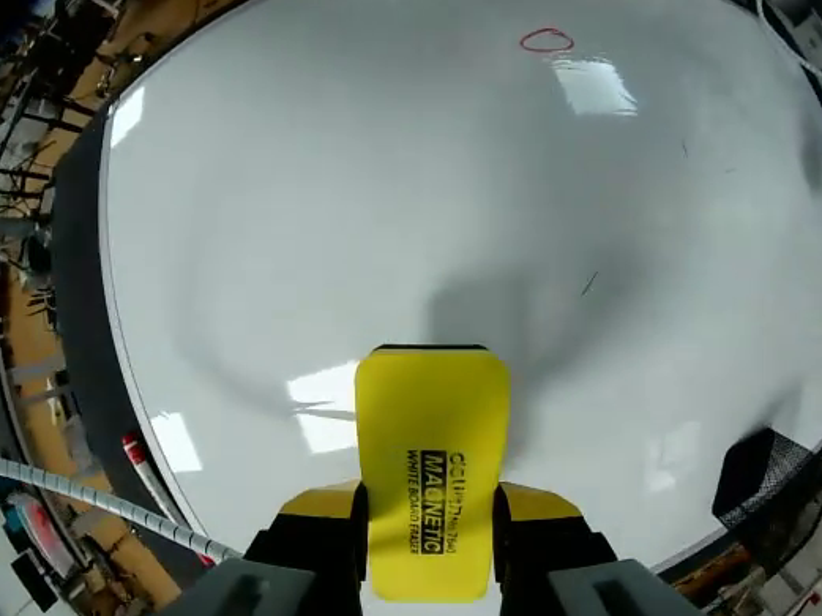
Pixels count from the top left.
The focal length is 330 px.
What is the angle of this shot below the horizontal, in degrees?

~83 degrees

